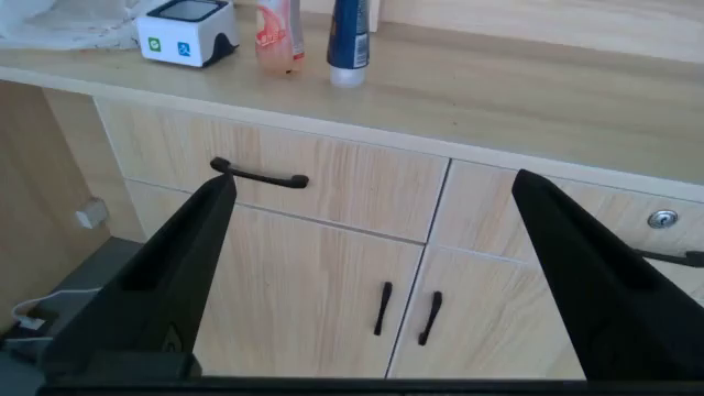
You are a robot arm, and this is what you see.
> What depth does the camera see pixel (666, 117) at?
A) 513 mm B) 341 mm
A
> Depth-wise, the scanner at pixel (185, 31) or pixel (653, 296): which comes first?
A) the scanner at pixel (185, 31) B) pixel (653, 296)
B
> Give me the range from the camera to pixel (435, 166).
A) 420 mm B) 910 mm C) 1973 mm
A
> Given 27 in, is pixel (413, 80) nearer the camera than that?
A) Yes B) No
A
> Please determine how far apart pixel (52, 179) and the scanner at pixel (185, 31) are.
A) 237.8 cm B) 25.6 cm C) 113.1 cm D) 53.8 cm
C
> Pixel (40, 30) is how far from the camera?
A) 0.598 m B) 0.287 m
A
